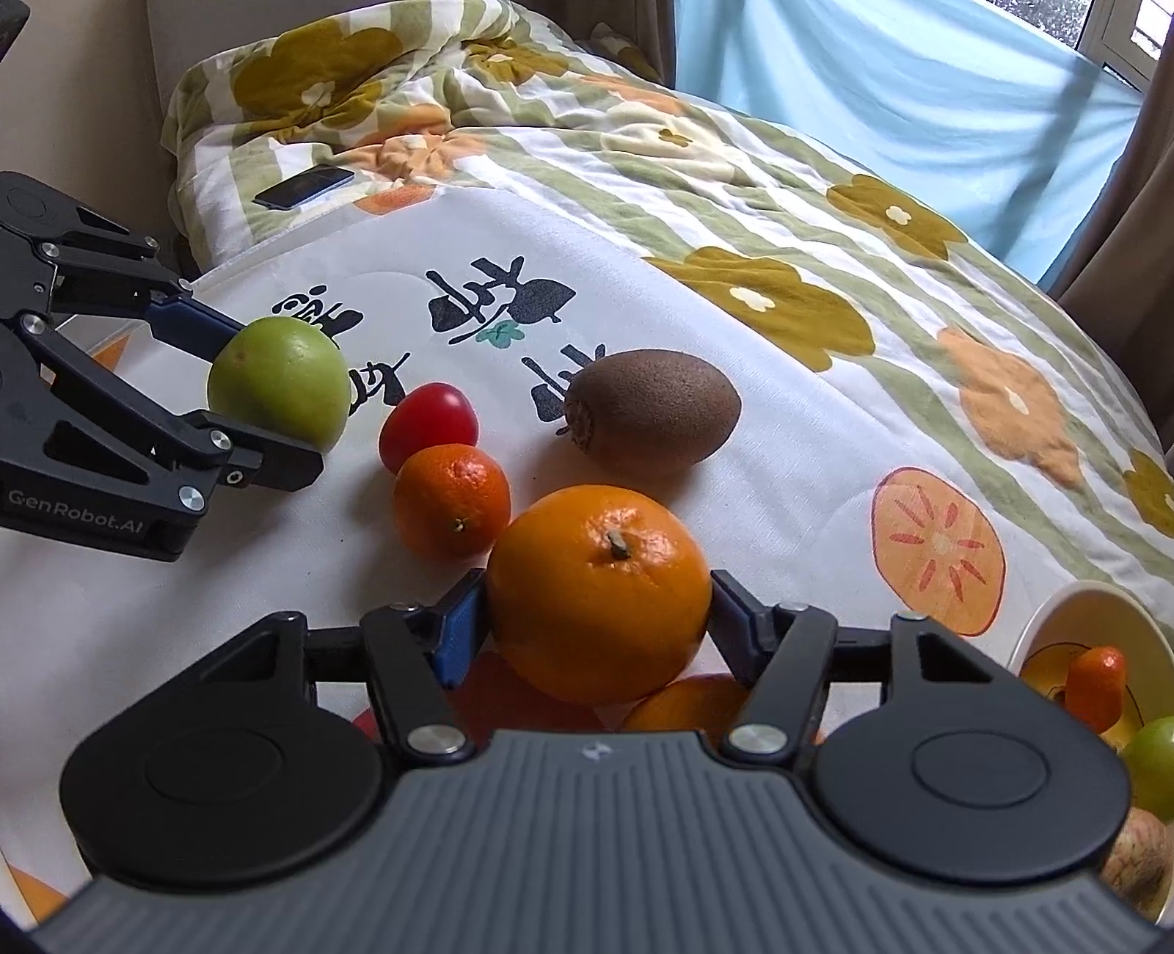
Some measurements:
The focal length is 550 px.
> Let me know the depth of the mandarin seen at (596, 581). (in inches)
4.4 inches
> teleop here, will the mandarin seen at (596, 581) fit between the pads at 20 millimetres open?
no
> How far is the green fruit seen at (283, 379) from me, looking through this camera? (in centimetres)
14.9 centimetres
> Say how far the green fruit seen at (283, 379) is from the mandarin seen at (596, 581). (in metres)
0.115 metres
